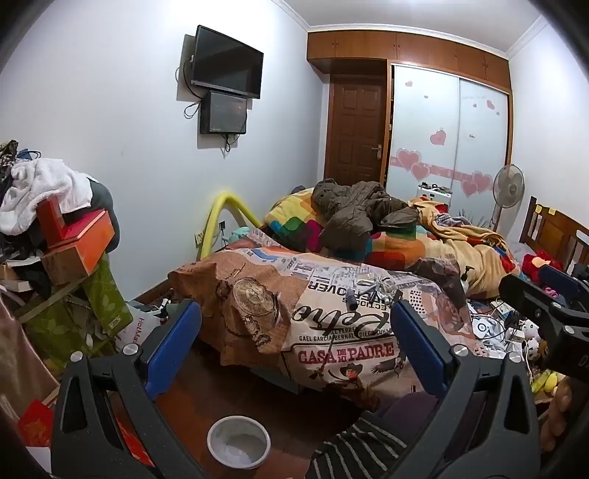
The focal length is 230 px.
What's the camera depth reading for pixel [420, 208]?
It's roughly 46.4 inches from the lens.

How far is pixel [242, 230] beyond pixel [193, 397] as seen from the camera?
By about 21.3 inches.

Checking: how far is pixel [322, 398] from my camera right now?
Looks like 29.4 inches.

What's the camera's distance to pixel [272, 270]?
It's about 29.4 inches away.

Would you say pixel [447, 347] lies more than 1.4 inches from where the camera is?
Yes

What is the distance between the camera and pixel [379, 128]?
That's 106.0 inches.

